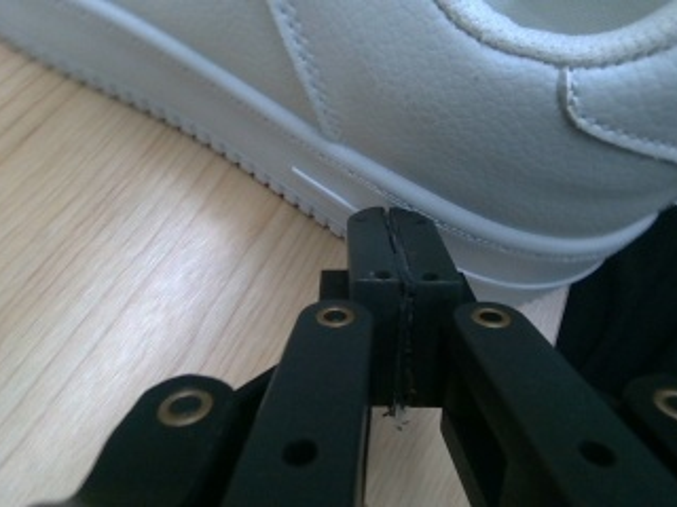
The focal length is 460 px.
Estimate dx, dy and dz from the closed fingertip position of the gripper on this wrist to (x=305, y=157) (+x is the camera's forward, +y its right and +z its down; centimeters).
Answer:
(0.9, -1.7, -2.0)

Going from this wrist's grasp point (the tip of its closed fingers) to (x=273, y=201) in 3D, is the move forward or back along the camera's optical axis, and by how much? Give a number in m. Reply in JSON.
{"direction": "forward", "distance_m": 0.026}

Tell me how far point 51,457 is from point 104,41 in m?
0.100

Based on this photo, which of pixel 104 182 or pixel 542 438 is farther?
pixel 104 182

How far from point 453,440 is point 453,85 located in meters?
0.065

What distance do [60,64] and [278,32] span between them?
0.253ft

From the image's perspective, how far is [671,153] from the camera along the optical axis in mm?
85

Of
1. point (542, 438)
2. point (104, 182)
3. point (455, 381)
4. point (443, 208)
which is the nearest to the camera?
point (542, 438)

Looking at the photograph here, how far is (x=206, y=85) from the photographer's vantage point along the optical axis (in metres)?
0.114

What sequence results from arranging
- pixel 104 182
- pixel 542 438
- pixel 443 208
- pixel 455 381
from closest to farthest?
pixel 542 438 → pixel 455 381 → pixel 443 208 → pixel 104 182

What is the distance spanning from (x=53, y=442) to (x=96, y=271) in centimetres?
4.0

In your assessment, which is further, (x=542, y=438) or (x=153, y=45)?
(x=153, y=45)

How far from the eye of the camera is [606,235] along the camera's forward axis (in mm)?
107

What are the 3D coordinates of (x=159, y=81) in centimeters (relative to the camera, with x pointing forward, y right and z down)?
(12.2, -4.7, -4.5)

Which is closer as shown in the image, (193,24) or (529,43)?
(529,43)

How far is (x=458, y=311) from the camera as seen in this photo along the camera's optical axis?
75 millimetres

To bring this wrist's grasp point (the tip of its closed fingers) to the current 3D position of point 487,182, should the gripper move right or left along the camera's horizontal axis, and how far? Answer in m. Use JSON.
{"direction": "right", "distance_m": 0.023}

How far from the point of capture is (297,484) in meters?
0.046

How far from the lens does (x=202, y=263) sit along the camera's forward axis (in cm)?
12.3

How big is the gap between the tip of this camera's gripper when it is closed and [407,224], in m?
0.013

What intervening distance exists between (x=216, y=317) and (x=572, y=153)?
9.0 centimetres

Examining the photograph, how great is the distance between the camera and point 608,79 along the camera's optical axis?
0.078 m

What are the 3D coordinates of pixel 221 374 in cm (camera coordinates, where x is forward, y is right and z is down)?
(11.3, -2.8, 3.0)

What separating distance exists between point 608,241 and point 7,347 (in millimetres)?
143

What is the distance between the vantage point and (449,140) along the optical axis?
9.4 centimetres

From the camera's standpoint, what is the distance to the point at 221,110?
11.9cm

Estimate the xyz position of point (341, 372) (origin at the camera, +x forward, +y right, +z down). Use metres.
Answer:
(0.061, 0.000, 0.016)
